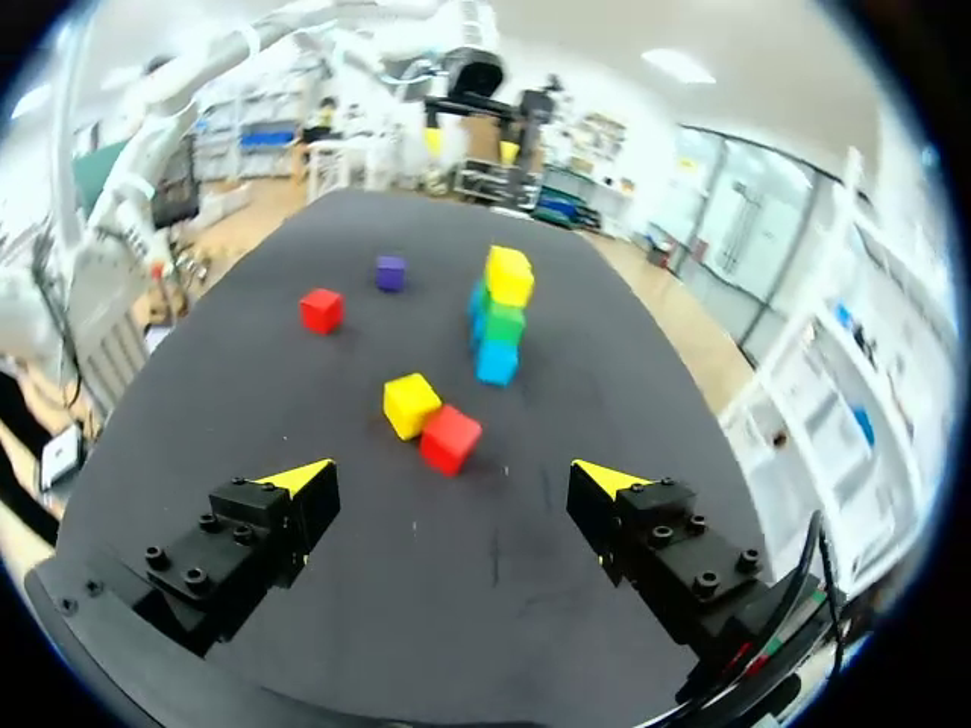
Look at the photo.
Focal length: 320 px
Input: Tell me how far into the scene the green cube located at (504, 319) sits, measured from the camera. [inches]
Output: 10.8 in.
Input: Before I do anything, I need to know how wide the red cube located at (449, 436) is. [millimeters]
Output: 34 mm.
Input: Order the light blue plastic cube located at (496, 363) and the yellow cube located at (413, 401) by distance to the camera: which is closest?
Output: The yellow cube.
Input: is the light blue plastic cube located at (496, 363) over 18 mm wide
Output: Yes.
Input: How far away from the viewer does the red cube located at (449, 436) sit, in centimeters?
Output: 20.6 cm.
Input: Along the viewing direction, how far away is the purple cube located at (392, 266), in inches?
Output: 14.2 in.
